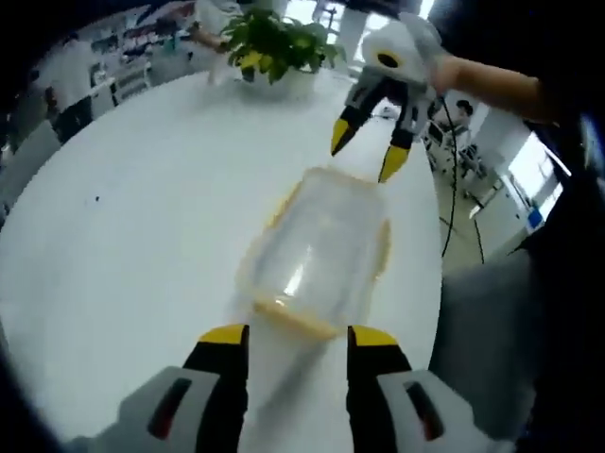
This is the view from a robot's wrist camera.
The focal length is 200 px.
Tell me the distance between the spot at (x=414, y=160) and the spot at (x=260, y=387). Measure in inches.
Around 25.4 inches.
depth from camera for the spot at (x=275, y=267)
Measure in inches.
Around 9.0 inches.
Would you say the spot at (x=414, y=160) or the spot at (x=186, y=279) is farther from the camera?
The spot at (x=414, y=160).
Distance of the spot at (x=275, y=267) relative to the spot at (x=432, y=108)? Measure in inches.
Around 10.5 inches.
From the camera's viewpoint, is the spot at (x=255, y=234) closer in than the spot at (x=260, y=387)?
Nope.
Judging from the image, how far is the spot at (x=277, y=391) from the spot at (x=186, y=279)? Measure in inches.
Around 6.1 inches.
